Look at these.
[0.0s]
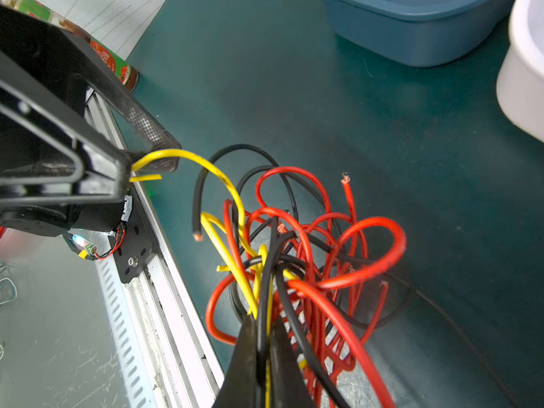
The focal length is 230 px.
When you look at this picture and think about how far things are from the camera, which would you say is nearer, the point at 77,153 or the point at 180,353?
point at 77,153
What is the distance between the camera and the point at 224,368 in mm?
222
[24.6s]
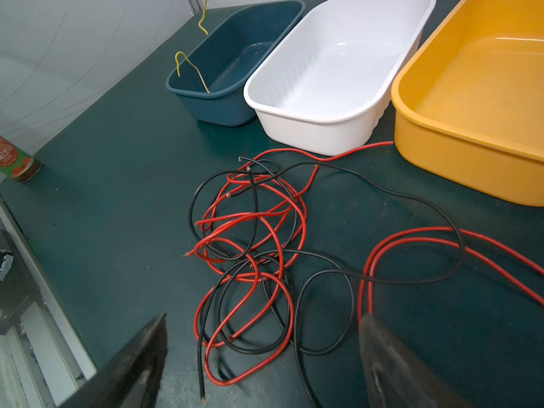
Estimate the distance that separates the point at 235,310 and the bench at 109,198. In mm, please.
284
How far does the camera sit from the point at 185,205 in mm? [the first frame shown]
291
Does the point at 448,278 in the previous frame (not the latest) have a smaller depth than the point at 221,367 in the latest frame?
yes
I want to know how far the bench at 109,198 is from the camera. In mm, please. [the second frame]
347
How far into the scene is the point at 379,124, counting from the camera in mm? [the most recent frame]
278
